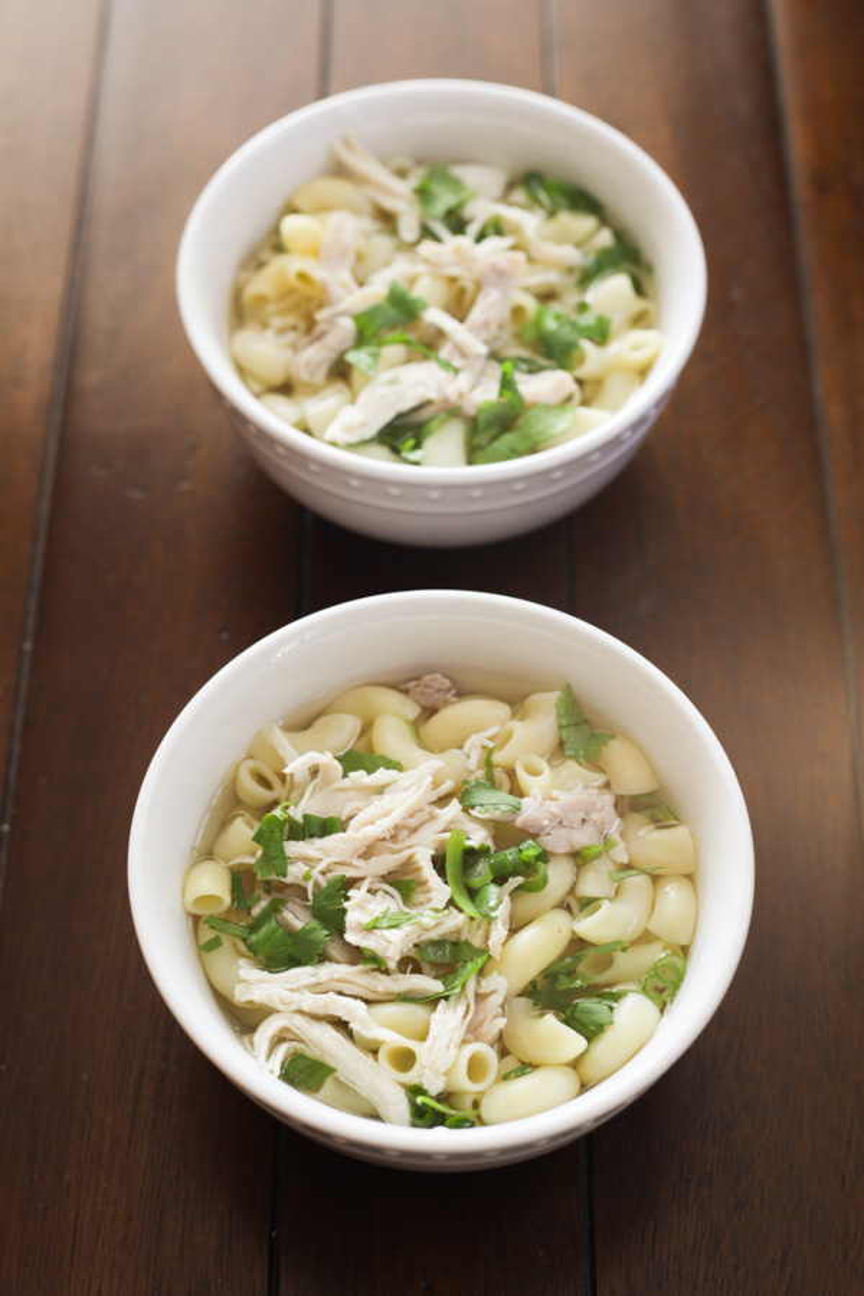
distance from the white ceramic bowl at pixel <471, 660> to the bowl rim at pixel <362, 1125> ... 13.3 cm
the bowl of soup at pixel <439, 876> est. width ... 15.4 cm
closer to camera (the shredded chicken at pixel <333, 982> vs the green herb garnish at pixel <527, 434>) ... the shredded chicken
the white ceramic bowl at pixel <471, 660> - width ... 15.4 cm
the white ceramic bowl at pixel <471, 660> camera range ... 51.3 cm
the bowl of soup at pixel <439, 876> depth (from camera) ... 48.4 cm
